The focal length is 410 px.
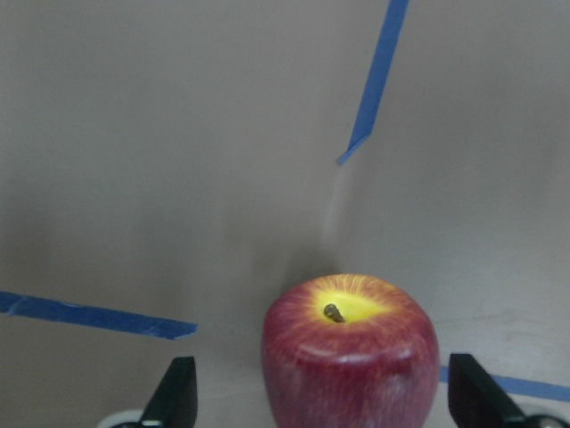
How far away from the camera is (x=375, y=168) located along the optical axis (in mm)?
211

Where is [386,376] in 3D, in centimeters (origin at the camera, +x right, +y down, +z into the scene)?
(3.9, 6.3, 16.1)

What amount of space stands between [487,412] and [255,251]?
121 mm

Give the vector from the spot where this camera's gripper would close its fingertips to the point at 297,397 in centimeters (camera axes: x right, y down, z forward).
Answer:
(-0.8, 1.5, 0.6)

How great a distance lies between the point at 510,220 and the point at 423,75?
3.74 inches

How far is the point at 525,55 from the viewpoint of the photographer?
8.59 inches

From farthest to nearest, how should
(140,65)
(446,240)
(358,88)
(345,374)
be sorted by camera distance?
(446,240), (358,88), (140,65), (345,374)

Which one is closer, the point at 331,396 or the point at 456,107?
the point at 331,396

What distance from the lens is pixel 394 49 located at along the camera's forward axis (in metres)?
0.20

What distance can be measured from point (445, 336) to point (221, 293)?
129mm

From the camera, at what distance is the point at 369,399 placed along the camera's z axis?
0.526 feet

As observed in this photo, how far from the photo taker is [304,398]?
16.4 cm

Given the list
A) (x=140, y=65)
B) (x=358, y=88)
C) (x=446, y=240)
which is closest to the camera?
(x=140, y=65)

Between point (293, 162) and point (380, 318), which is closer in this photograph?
point (380, 318)

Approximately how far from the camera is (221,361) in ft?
0.69

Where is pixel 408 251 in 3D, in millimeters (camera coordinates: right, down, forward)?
(65, 19, 221)

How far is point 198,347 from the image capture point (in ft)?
0.68

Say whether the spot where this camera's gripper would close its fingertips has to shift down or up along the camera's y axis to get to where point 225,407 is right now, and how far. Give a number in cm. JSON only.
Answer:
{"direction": "down", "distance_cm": 4.2}

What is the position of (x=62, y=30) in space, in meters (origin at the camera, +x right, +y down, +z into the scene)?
(-0.096, -0.079, 0.175)

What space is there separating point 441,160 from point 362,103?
0.05 m

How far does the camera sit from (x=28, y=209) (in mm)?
183

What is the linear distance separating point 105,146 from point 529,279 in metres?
0.24

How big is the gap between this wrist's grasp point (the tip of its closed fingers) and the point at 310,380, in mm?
9

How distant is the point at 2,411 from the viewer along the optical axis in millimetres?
193

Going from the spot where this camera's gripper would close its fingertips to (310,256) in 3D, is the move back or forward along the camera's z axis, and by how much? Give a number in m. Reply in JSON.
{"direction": "forward", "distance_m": 0.051}

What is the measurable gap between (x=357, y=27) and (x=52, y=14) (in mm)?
135

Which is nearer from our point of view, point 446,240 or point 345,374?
point 345,374
